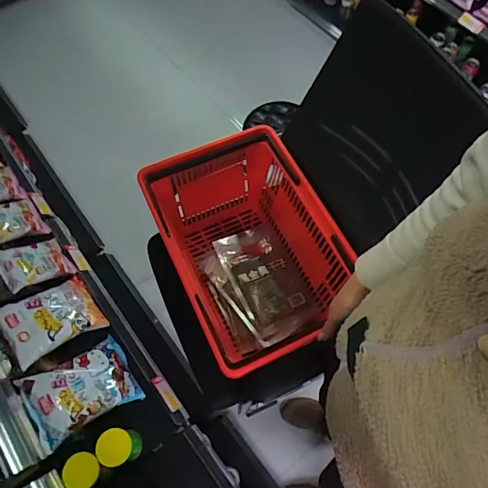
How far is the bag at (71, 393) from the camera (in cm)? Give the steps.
Opposite edges: (31, 419), (129, 369)
Actual size ≈ 24.4 cm
Size in pixels = √((129 - 31)² + (419 - 369)²) = 110 px
Focal length ≈ 410 px
Distance = focal length · actual size / size in pixels = 410 · 24.4 / 110 = 90.9 cm
